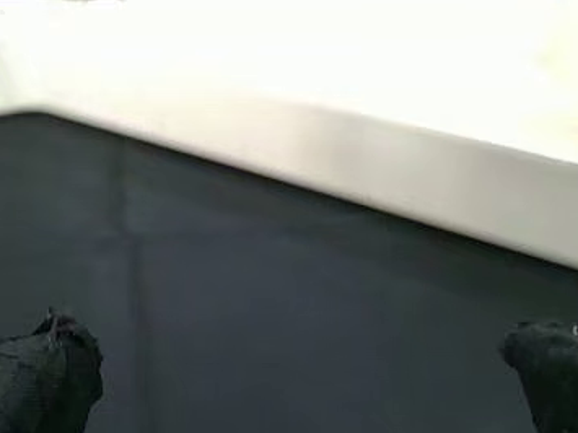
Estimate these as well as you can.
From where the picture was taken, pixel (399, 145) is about 22.3 centimetres away.
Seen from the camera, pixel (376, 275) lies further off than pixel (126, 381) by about 3.7 centimetres.
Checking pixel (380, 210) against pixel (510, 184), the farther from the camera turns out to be pixel (380, 210).
